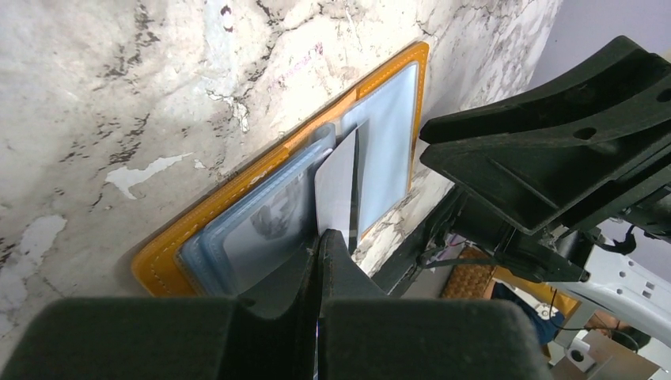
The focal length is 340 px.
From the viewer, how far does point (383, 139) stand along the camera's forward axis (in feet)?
0.578

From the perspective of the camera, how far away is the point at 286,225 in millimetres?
129

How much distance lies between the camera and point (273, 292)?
0.080m

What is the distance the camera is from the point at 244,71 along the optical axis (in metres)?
0.094

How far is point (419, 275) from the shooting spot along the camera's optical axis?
469mm

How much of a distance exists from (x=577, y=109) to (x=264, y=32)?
191mm

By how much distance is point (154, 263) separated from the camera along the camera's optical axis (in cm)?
9.1

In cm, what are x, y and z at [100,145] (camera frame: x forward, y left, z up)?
(7.2, 5.0, 1.0)

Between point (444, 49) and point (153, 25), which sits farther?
point (444, 49)

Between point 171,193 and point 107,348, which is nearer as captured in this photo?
point 107,348

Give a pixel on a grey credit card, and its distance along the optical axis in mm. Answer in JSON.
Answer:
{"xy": [336, 186], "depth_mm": 151}

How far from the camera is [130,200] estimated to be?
0.083m

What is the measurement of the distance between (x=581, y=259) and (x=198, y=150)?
40.6cm

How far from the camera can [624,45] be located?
184 millimetres

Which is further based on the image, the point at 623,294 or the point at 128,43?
the point at 623,294

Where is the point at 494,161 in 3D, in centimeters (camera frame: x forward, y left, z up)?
(19.4, -8.8, 1.9)

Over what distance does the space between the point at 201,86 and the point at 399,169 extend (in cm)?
14.5

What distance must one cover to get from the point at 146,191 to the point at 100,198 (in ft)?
0.034
